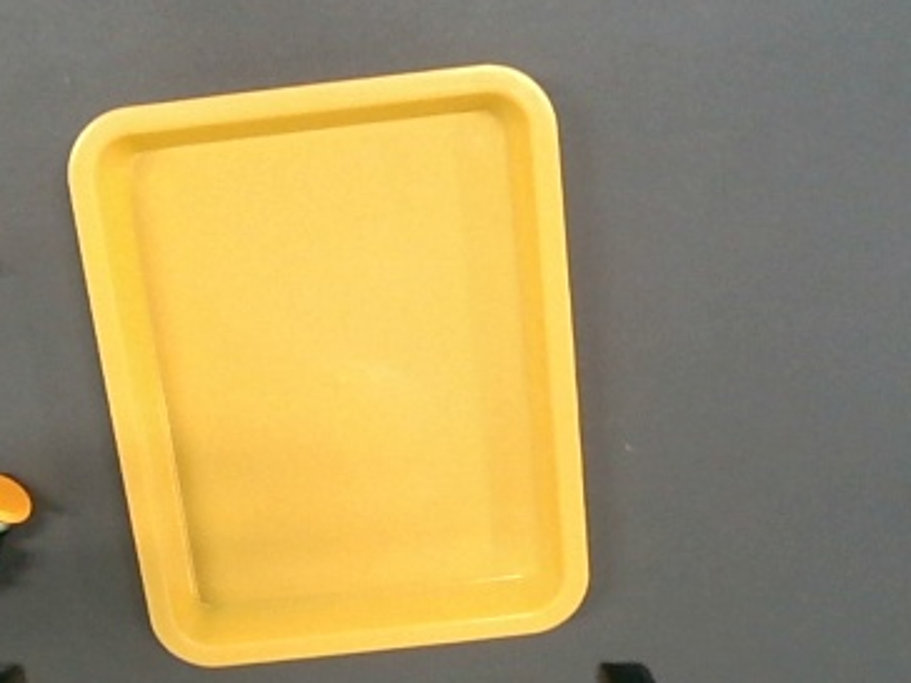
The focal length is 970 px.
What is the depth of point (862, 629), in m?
0.618
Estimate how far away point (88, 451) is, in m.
0.594
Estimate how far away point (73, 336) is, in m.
0.578
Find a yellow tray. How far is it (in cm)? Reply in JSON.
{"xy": [326, 266], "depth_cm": 56.5}
